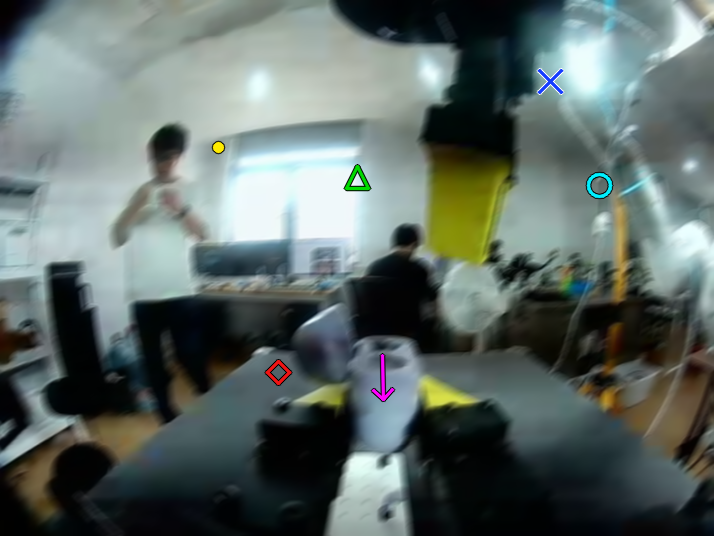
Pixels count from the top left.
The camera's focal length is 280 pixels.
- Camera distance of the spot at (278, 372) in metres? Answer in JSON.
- {"answer_m": 0.54}
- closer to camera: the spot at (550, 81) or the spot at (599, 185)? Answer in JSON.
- {"answer": "spot at (550, 81)"}
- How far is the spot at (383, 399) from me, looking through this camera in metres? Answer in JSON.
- {"answer_m": 0.08}
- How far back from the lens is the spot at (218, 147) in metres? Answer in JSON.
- {"answer_m": 2.95}
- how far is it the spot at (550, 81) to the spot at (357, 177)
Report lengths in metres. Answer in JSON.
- {"answer_m": 2.28}
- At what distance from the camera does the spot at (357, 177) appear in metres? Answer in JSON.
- {"answer_m": 2.87}
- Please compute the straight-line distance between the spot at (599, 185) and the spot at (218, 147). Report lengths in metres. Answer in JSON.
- {"answer_m": 4.79}
